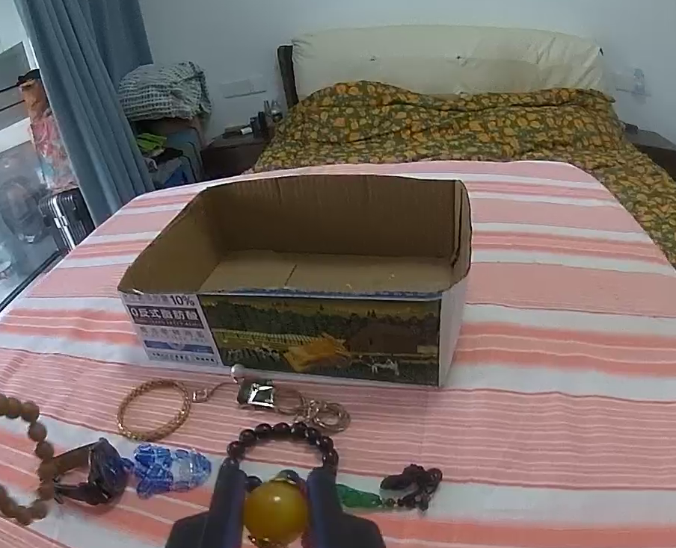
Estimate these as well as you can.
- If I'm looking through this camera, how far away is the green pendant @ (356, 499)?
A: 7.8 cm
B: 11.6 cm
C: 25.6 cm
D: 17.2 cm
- C
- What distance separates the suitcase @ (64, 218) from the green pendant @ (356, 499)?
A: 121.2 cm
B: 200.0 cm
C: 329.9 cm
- B
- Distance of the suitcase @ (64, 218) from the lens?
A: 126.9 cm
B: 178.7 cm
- B
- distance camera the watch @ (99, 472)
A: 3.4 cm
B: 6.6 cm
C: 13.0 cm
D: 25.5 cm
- D
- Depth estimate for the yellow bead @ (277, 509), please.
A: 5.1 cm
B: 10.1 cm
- B
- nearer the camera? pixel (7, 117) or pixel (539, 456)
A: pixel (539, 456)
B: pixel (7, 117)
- A
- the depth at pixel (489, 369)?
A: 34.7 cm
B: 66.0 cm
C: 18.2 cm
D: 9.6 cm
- A
